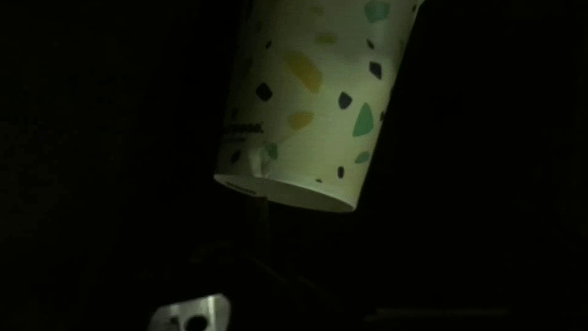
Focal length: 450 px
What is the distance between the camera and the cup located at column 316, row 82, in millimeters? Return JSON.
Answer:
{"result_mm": 168}
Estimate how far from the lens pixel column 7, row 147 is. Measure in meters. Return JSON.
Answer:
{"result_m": 0.191}
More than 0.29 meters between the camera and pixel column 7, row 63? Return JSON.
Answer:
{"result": false}
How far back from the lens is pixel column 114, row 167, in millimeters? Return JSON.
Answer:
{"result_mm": 197}
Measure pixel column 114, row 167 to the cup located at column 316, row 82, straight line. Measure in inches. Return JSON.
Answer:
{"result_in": 3.8}
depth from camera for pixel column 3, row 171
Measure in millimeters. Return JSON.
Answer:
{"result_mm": 191}
